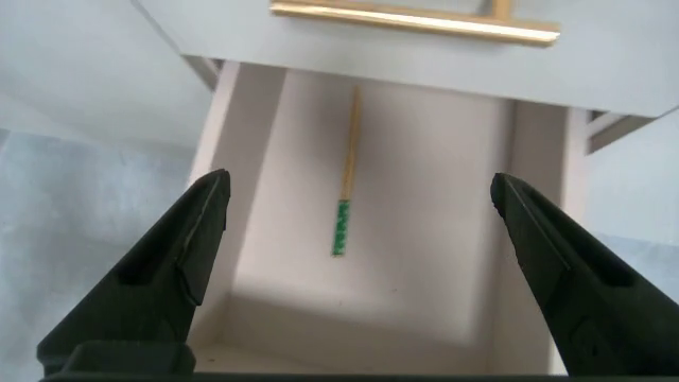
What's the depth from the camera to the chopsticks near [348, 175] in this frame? about 18.3 inches
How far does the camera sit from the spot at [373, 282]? about 17.0 inches
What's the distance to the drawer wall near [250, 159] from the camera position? about 16.7 inches
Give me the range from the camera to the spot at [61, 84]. about 17.8 inches
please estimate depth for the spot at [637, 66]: about 9.2 inches
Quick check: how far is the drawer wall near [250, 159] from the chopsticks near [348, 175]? about 5.1 inches
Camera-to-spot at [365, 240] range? about 17.5 inches
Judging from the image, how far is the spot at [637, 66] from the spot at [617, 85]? about 0.9 inches
